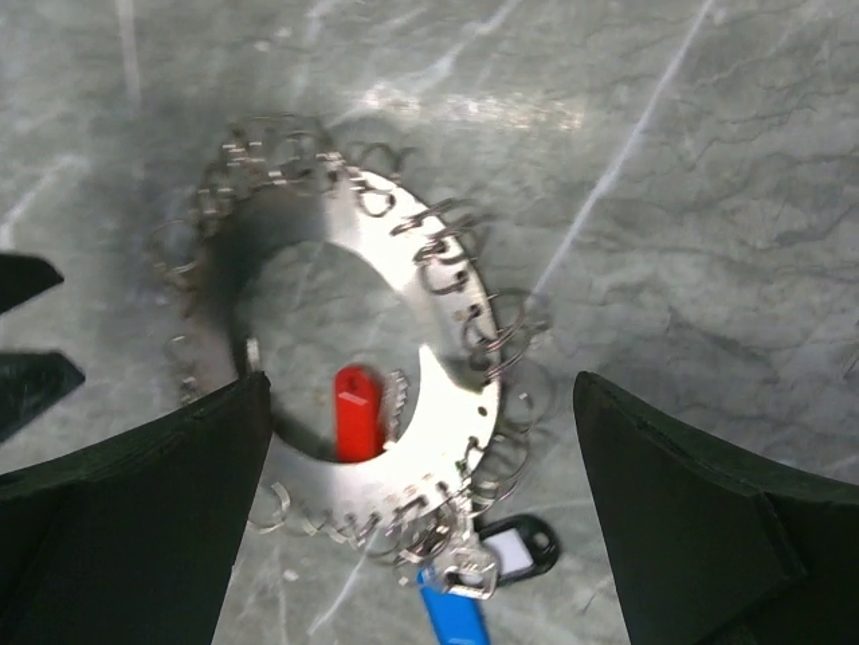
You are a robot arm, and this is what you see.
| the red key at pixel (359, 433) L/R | left |
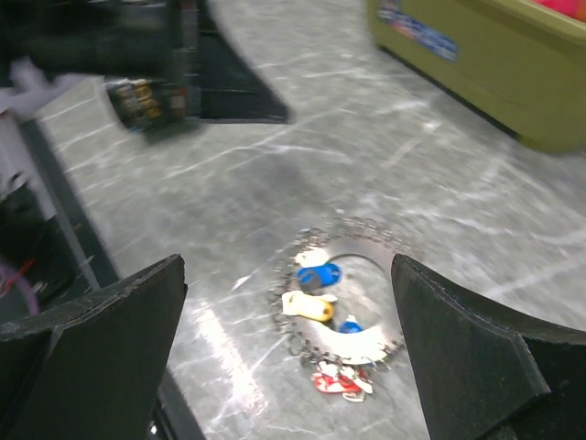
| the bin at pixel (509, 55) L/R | right |
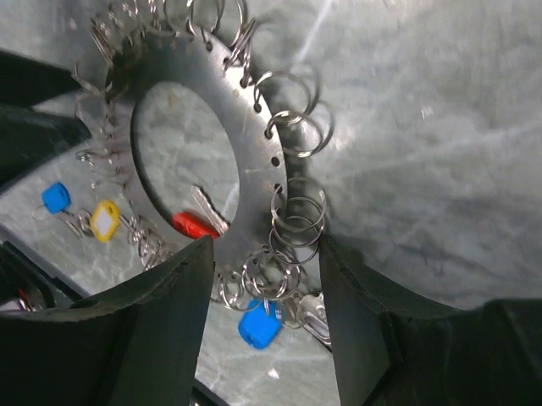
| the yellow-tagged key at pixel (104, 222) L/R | left |
